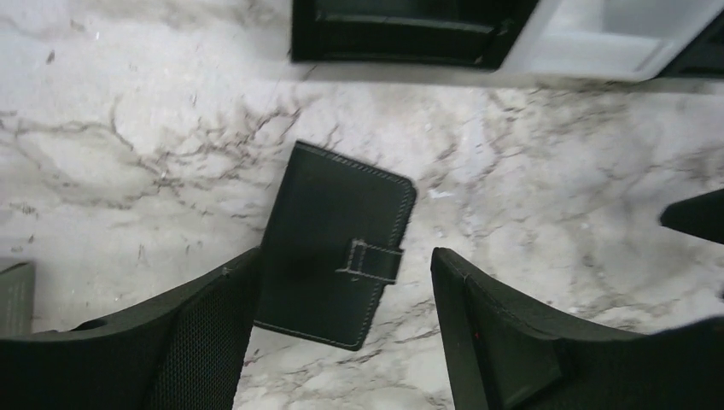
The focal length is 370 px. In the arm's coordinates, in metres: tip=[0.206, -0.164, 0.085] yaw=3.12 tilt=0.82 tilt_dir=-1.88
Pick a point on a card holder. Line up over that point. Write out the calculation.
Card holder: pixel (345, 201)
Where the gripper would land: (321, 233)
Gap right in the image ≈ 0.014 m
Gap up in the image ≈ 0.017 m
Image right, in the arm's axes = (cos(yaw), sin(yaw)) = (cos(3.12), sin(3.12)) = (-1.000, 0.022)
Image up, in the arm's axes = (-sin(yaw), cos(yaw)) = (-0.022, -1.000)
Move = gap right × image right + gap up × image up = 0.014 × (-1.000, 0.022) + 0.017 × (-0.022, -1.000) = (-0.014, -0.017) m
Goal = tip + move = (0.206, -0.164) + (-0.014, -0.017) = (0.192, -0.181) m
Distance to move = √((-0.014)² + (-0.017)²) = 0.022 m
Lined up to begin with (within 0.02 m)? 0.022 ≥ 0.02, so no
